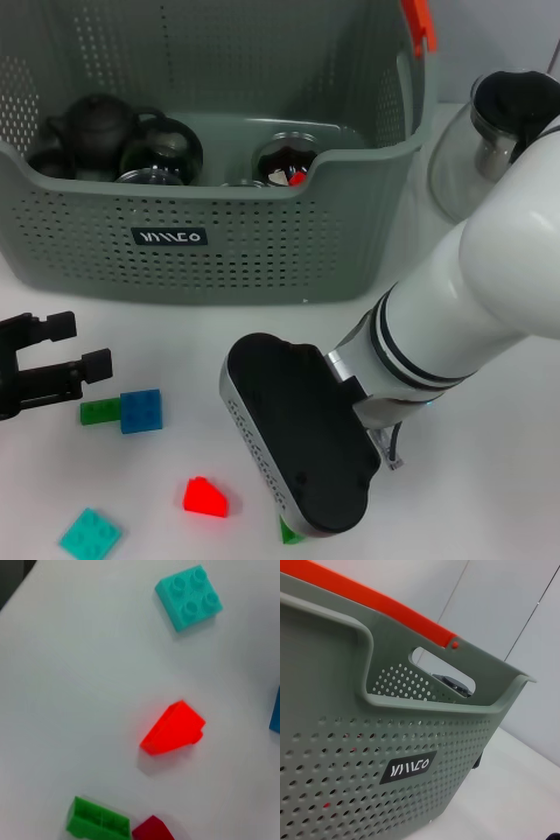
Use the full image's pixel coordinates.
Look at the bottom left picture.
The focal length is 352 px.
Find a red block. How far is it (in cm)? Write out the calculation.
Position in the image: (172, 728)
Edges: (159, 754), (194, 711)
Size in pixels = sqrt((194 - 159)^2 + (754 - 711)^2) = 55 px
True size ≈ 3.1 cm
Distance = focal length * true size / size in pixels = 352 * 3.1 / 55 = 19.8 cm
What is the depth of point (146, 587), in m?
0.22
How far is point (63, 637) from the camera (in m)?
0.20
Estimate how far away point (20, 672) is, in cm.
19.1
